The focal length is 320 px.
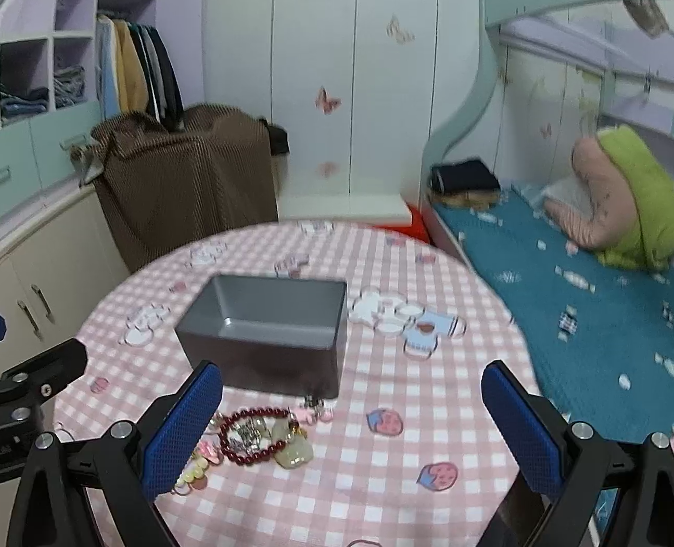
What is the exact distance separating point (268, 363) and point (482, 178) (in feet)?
4.550

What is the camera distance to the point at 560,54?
1102 millimetres

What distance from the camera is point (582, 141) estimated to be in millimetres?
1076

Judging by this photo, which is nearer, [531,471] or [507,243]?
[531,471]

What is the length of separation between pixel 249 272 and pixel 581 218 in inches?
52.68

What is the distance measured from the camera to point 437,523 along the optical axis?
166 mm

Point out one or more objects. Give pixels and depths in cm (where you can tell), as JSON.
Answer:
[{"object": "pale green pendant", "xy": [293, 450], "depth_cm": 22.3}, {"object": "dark red bead bracelet", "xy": [254, 437]}, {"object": "pink checked cloth", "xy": [402, 455], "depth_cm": 21.9}, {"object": "open grey metal box", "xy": [267, 327], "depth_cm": 35.1}, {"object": "teal mattress", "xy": [610, 309], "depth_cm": 73.7}]

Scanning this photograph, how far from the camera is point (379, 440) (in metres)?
0.233

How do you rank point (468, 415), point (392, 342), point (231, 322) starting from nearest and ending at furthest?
point (468, 415), point (392, 342), point (231, 322)

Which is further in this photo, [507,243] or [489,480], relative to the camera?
[507,243]

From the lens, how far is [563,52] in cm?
108.5

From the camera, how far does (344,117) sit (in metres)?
1.431

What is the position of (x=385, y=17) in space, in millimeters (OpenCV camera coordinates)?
(212, -1205, 1143)

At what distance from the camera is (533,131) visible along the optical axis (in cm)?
139.2

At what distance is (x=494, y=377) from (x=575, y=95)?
6.606ft

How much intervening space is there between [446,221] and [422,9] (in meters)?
1.059

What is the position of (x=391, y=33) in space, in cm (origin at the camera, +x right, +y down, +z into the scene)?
(24.2, -113.2, 118.9)

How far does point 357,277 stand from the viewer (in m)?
0.435
